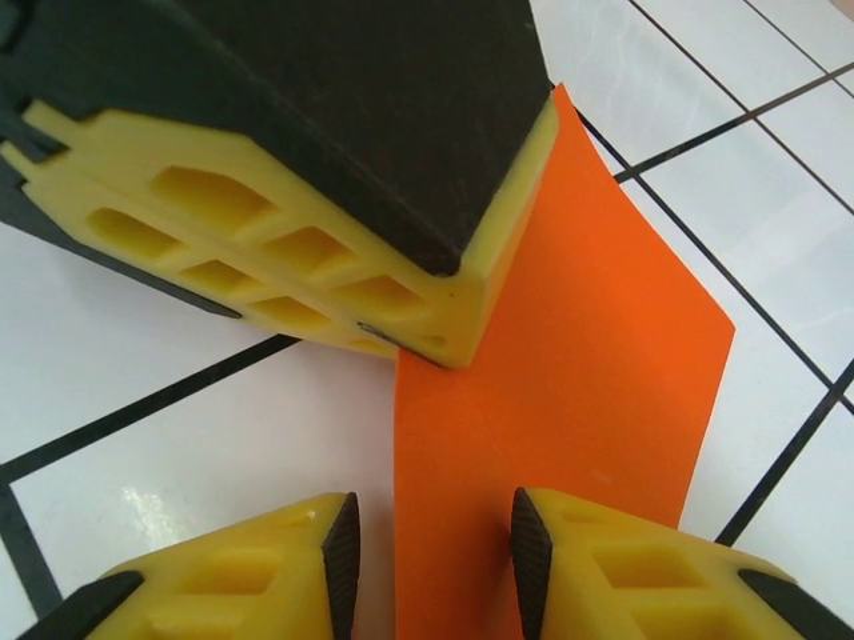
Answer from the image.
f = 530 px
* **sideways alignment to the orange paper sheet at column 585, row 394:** 1.4 in to the right.
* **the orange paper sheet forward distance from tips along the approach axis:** 1.5 in.
